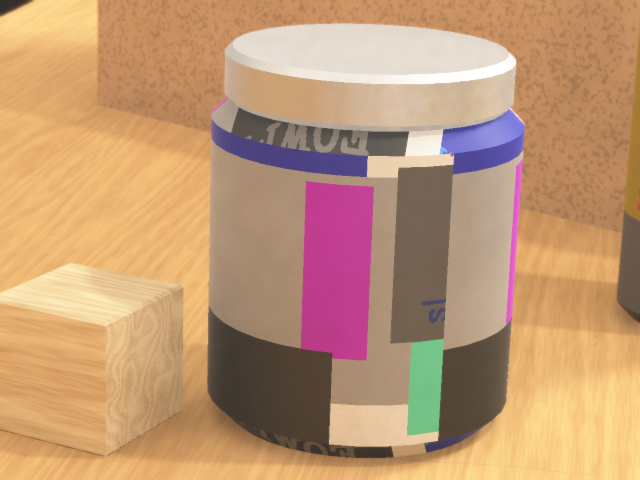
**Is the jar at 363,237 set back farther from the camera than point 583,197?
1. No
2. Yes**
1

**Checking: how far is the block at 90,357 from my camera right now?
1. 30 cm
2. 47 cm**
2

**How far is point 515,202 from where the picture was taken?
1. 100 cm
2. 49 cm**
2

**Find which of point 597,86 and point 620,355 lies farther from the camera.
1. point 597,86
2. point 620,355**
1

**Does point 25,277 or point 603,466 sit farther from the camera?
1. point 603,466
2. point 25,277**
2

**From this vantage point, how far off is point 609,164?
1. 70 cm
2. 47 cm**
1

